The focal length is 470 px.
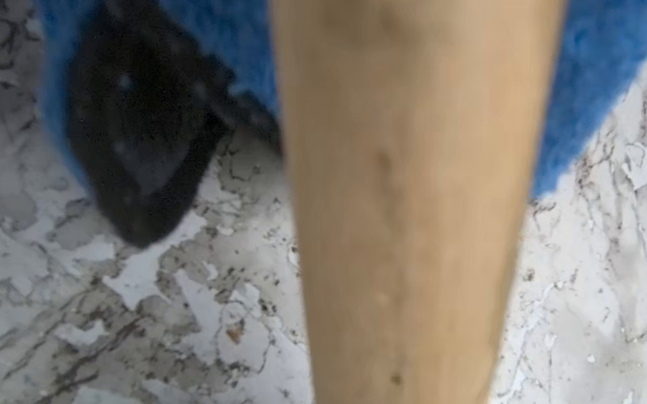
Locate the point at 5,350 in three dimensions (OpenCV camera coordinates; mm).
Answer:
(-65, 30, 103)

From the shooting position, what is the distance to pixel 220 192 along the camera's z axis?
5.08 inches

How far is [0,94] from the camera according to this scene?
11.9cm

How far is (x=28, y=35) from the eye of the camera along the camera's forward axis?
126mm

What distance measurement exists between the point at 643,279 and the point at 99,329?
0.647 feet

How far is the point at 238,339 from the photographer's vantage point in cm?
11.9

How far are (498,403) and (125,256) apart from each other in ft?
0.377

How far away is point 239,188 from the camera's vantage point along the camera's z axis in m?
0.131

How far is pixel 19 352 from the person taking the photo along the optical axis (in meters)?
0.103

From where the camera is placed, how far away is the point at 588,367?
6.14 inches

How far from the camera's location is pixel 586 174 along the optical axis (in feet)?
0.608

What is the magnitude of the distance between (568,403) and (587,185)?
8.4 centimetres

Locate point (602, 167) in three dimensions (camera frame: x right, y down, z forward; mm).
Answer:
(119, -13, 190)

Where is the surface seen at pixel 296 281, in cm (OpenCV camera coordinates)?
(-0.7, 2.1, 12.9)

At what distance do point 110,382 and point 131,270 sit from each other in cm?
2.4

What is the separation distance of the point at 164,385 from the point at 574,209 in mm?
156

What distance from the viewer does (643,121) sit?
0.211 m
